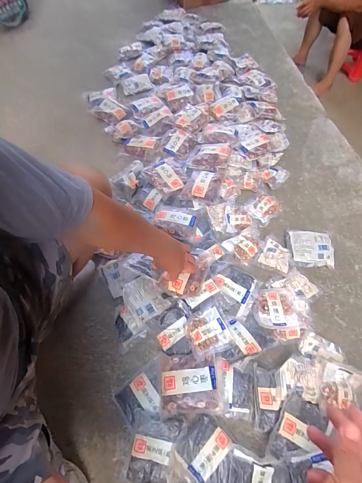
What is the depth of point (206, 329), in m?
0.665
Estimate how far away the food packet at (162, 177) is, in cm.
95.3
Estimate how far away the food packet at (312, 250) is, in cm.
79.1
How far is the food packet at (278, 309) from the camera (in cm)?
70.4
